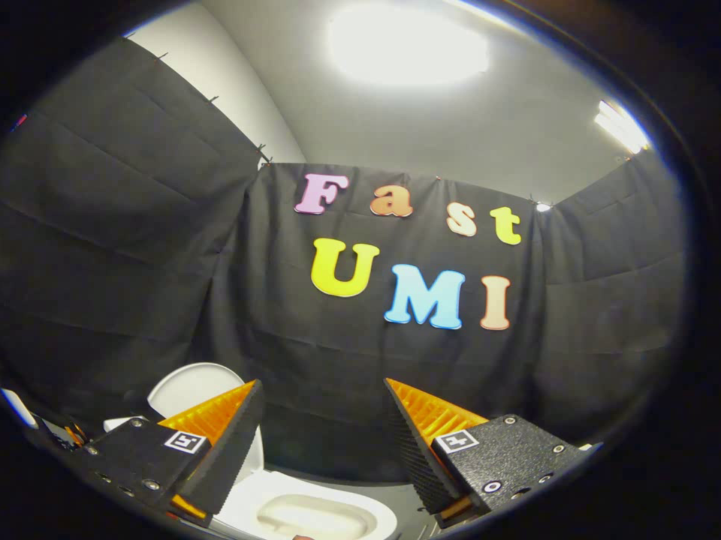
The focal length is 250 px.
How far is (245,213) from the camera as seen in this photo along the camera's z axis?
1263mm

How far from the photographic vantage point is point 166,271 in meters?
0.825

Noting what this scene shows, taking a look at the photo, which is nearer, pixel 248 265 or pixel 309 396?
pixel 309 396

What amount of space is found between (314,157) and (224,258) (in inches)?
104.99

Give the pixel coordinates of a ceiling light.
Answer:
[409, 44]

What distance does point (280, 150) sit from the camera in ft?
7.933

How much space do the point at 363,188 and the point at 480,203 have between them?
742 millimetres

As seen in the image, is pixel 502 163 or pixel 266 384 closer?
pixel 266 384

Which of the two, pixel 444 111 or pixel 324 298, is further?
pixel 444 111

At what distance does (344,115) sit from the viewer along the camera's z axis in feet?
7.290

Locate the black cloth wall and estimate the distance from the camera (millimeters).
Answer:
[141,247], 693 millimeters

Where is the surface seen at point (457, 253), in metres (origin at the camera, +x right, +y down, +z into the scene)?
(0.506, -0.098, 1.207)

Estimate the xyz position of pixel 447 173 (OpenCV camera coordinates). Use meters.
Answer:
(1.116, -1.377, 2.740)

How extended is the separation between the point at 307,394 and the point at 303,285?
22.83 inches

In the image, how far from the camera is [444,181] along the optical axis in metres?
1.478

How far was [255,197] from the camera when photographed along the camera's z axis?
1.312 m

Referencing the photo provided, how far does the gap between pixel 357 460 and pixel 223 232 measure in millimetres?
1495

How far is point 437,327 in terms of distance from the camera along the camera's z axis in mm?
1043

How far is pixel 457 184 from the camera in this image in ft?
4.807

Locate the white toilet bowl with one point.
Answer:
[306,514]

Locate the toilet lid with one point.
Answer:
[188,388]
